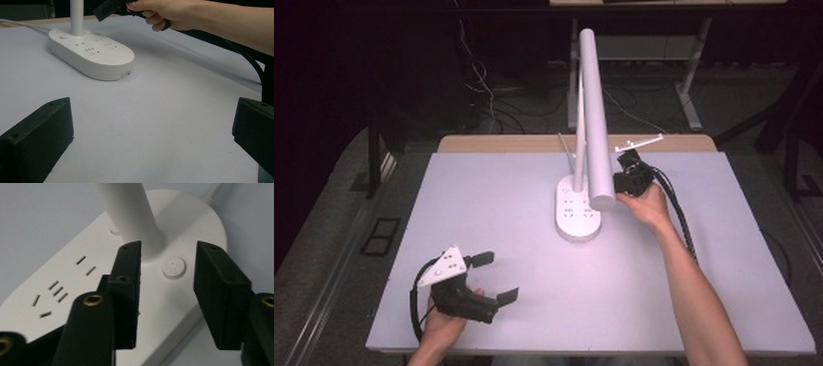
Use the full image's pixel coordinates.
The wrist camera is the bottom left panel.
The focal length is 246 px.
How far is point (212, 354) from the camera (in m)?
0.144
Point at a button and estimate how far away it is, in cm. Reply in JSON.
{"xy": [174, 265], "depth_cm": 14.4}
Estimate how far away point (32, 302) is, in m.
0.160
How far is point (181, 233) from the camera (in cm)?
15.7
